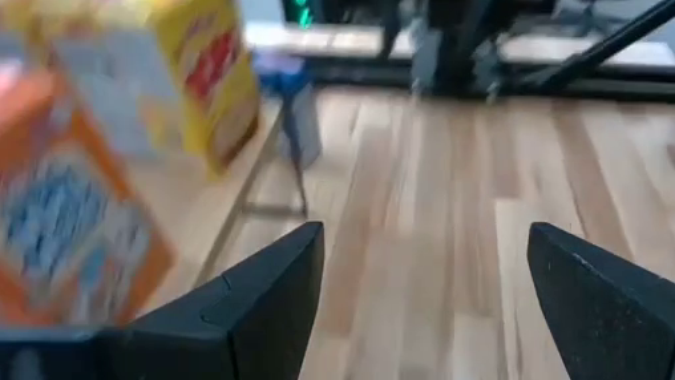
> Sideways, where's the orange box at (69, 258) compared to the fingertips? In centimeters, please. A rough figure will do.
15 to the left
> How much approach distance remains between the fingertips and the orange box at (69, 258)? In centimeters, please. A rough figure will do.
6
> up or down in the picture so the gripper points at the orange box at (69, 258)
down
